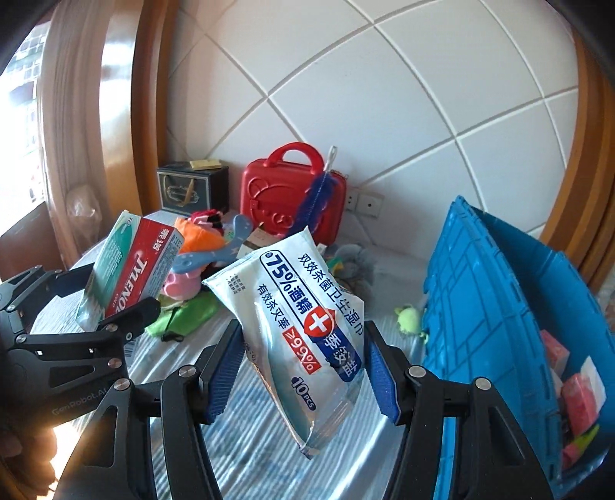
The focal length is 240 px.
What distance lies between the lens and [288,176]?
532mm

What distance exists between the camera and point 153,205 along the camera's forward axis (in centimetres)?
75.6

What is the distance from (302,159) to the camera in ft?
2.06

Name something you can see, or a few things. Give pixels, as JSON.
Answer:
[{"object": "blue container", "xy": [500, 308]}]
